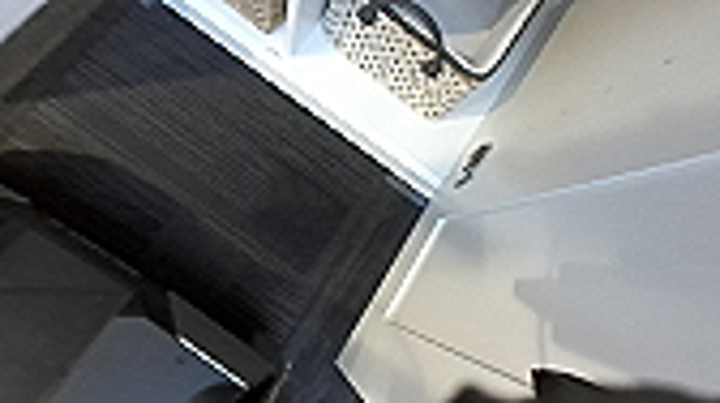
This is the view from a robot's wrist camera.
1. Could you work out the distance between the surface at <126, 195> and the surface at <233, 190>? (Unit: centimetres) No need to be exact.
20 centimetres
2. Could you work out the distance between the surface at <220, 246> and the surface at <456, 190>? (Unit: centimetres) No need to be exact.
46 centimetres
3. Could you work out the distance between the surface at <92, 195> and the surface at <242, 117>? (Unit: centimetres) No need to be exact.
32 centimetres
